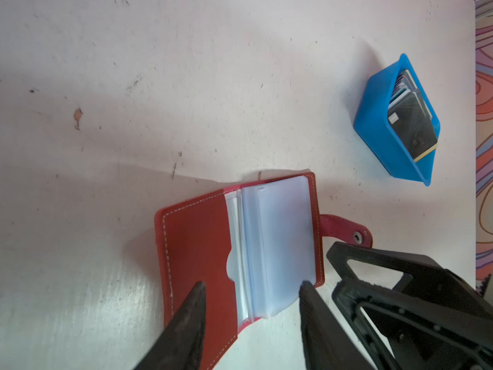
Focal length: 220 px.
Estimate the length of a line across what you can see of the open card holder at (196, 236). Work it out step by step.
Actual size ≈ 15.0 cm
Edges: (164, 305), (316, 190)
Size in pixels = √((316 − 164)² + (305 − 190)²) = 191 px
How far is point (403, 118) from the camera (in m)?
0.242
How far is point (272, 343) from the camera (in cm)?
18.6
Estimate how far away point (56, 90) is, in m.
0.111
